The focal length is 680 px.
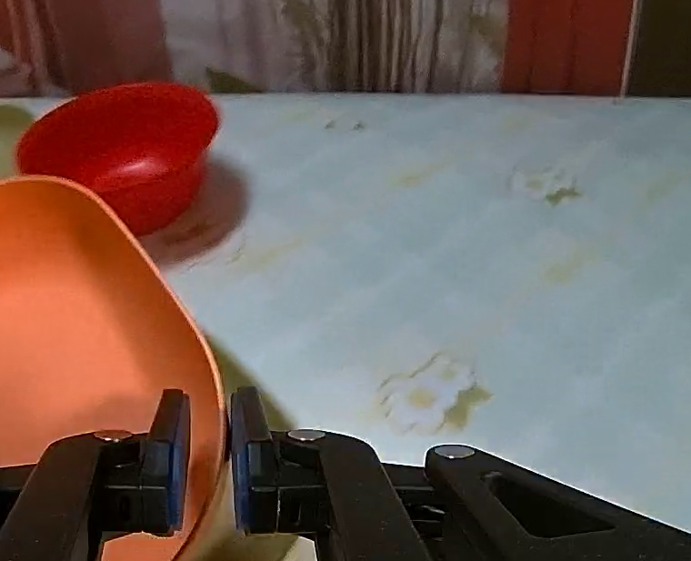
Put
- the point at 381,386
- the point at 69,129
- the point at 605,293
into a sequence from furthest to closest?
1. the point at 69,129
2. the point at 605,293
3. the point at 381,386

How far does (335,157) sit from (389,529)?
36.7cm

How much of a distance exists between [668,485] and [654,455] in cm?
1.5

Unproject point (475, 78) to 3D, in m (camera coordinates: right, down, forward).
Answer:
(0.108, -0.158, 0.524)

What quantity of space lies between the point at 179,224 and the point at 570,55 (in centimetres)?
34.0

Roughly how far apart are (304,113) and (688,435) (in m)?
0.329

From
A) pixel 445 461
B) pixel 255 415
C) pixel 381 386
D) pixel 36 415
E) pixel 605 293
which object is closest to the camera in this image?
pixel 445 461

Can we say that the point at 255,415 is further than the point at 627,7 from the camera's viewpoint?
No

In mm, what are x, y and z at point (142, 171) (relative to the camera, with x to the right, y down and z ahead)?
(-125, -68, 404)

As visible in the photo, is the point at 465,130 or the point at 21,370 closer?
the point at 21,370

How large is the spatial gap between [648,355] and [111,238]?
0.796 feet

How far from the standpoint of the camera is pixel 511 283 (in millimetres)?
334

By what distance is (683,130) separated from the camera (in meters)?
0.448

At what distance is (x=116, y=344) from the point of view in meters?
0.183

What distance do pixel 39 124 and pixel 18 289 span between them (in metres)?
0.211

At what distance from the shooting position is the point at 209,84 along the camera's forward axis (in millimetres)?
577

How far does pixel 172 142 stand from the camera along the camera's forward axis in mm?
399

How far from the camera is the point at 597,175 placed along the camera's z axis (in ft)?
1.326

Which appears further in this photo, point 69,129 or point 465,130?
point 465,130

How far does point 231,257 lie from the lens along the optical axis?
352 mm

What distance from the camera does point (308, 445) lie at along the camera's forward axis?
0.328 feet

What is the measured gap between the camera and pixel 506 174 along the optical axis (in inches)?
15.98

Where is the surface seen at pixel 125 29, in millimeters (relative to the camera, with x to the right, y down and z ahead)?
(-188, -221, 548)
